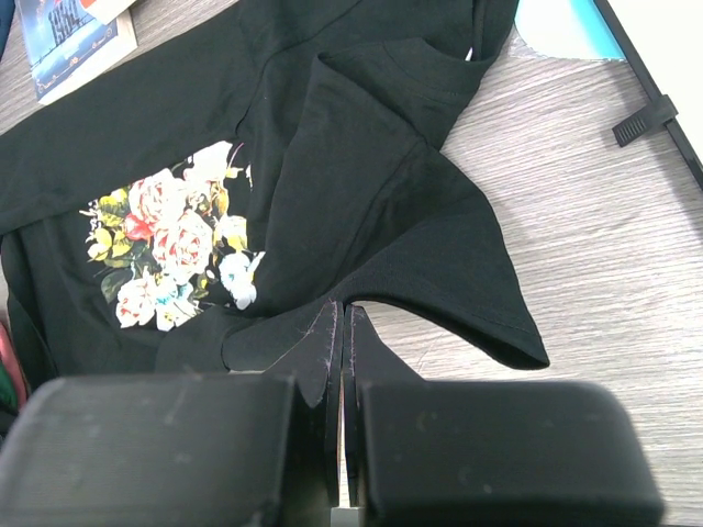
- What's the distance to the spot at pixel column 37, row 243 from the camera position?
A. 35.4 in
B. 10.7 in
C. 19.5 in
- C
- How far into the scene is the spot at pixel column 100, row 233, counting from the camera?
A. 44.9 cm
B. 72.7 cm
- A
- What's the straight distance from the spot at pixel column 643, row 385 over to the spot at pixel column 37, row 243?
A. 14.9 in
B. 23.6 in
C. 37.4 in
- B
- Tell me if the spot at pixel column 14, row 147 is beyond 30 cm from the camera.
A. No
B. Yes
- B
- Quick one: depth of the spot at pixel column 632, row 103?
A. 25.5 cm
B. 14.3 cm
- A
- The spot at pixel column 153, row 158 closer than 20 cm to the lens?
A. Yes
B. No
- B
